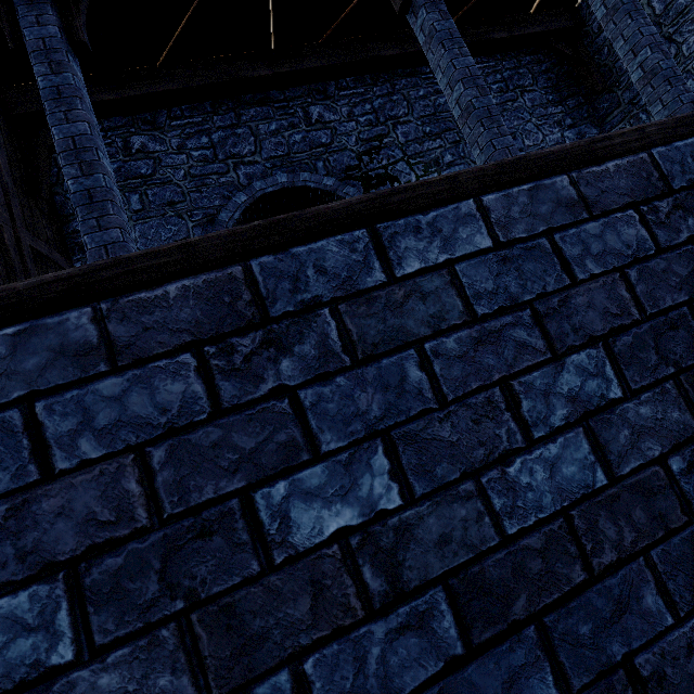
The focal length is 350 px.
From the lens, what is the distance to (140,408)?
0.82 m

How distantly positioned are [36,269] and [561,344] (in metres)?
6.22

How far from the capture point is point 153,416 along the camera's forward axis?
825 millimetres

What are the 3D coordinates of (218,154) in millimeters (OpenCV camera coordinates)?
(-2494, -3735, 6734)

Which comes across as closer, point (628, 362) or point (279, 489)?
point (279, 489)

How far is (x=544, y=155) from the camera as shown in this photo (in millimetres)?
1297

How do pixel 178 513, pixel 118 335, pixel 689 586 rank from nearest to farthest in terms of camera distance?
pixel 178 513, pixel 118 335, pixel 689 586

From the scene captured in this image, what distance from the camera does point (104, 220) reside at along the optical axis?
3346mm

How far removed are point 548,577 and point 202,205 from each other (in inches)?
283

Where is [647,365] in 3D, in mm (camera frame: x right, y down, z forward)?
(932, 59, 1074)

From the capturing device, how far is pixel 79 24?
3.87 m

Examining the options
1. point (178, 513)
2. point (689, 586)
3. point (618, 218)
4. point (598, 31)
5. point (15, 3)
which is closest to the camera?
point (178, 513)

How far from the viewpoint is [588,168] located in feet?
3.96

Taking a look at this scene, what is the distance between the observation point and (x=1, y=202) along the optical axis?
444 cm

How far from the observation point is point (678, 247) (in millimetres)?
1195

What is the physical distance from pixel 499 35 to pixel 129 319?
10150 mm

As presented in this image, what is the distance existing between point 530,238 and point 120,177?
7.55 meters

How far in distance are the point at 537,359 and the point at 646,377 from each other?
37 cm

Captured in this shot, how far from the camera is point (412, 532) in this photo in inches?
33.9

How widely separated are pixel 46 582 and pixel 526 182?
1661 mm

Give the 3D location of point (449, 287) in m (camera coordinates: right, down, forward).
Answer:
(0.30, -0.17, 1.02)

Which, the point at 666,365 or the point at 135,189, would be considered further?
the point at 135,189

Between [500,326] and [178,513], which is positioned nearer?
[178,513]
